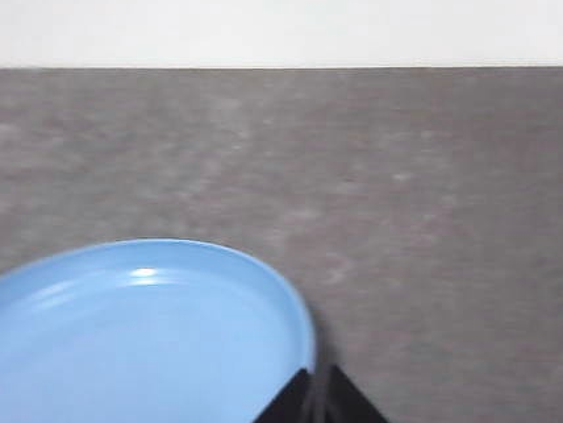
Q1. fingers -> the blue plate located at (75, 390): lateral, vertical, depth?
A. left 117 mm, up 98 mm, forward 139 mm B. right 117 mm, down 98 mm, forward 139 mm C. right 117 mm, up 98 mm, forward 139 mm D. left 117 mm, down 98 mm, forward 139 mm
A1. D

